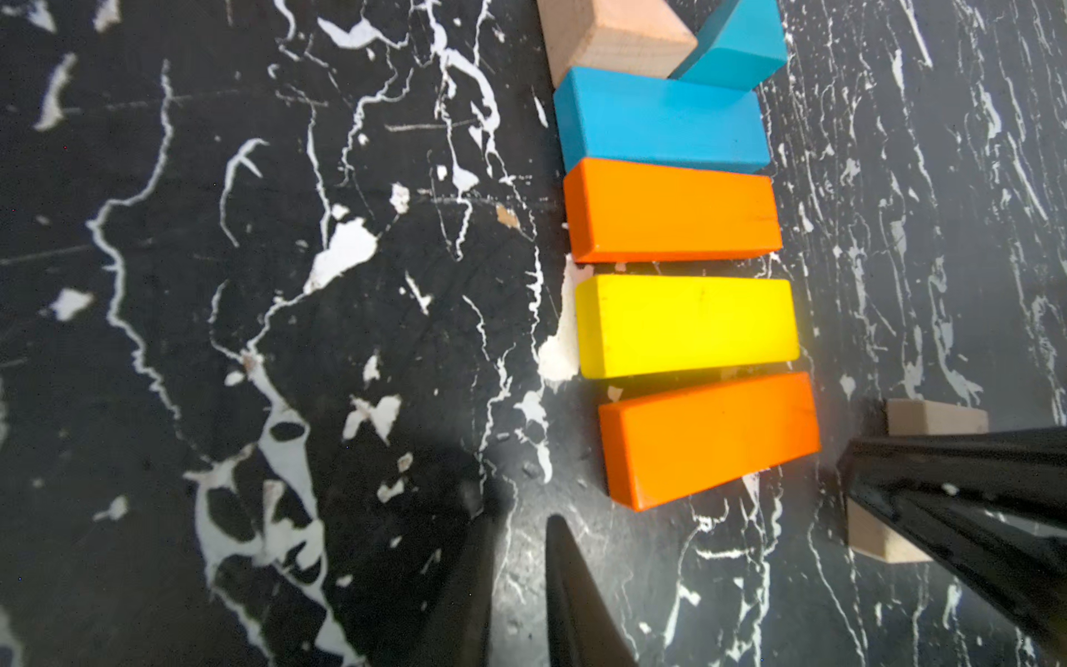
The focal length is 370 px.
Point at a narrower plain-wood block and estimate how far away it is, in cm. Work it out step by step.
Location: (620, 35)
Edges: (545, 43), (690, 31)
Span in the image = sqrt((690 - 545)^2 + (43 - 31)^2) = 145 px
Actual span: about 4.8 cm
Distance = focal length * actual span / span in the image = 370 * 4.8 / 145 = 12.2 cm
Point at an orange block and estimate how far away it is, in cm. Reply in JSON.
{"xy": [687, 441], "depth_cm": 11.6}
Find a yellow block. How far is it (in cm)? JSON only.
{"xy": [653, 323], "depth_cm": 11.6}
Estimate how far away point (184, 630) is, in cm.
8.1
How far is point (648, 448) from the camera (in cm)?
11.1
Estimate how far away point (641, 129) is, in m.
0.128
